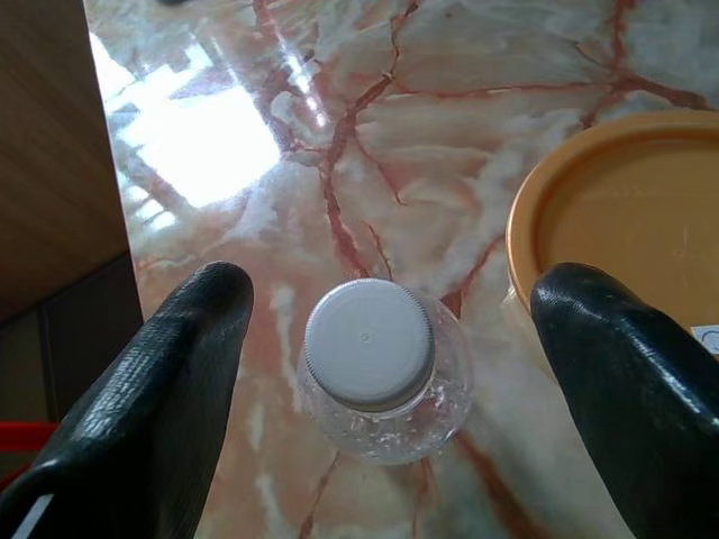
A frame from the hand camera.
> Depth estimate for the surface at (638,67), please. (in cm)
~27.7cm
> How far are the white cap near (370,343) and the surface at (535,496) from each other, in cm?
~13.1cm
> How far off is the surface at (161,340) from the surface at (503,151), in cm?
~24.3cm
